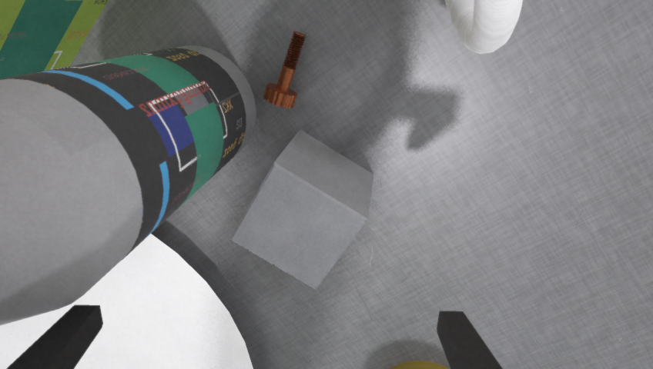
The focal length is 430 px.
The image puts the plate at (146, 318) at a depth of 26.1 cm.
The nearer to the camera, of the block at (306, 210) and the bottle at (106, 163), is the bottle.
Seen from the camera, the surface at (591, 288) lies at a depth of 21.5 cm.
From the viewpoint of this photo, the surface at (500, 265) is 21.7 cm away.
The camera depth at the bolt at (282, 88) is 18.9 cm.
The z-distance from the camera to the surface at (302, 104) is 20.1 cm.
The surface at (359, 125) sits 20.1 cm from the camera.
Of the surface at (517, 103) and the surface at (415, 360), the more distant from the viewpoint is the surface at (415, 360).
